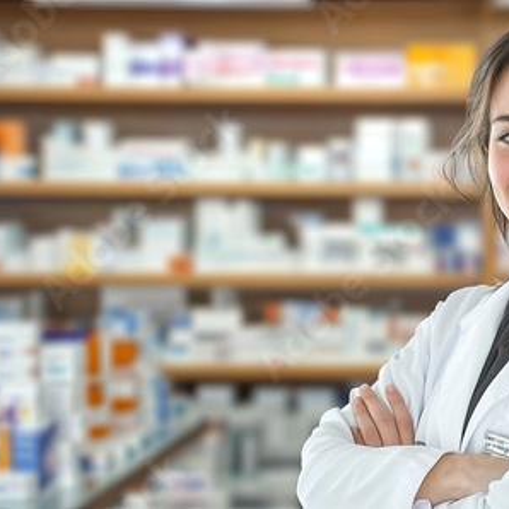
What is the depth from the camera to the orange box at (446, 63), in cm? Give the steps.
Edge pixels: (406, 64), (475, 64)
Physical span parallel to the image plane ≈ 30.4 cm
Span in pixels = 475 − 406 = 69 px
Focal length ≈ 940 px
Distance from the camera = focal length × physical span / span in pixels = 940 × 30.4 / 69 = 414.1 cm
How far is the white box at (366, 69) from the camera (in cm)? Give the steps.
Edge pixels: (335, 68), (406, 68)
Physical span parallel to the image plane ≈ 30.8 cm
Span in pixels = 406 − 335 = 71 px
Distance from the camera = focal length × physical span / span in pixels = 940 × 30.8 / 71 = 407.8 cm
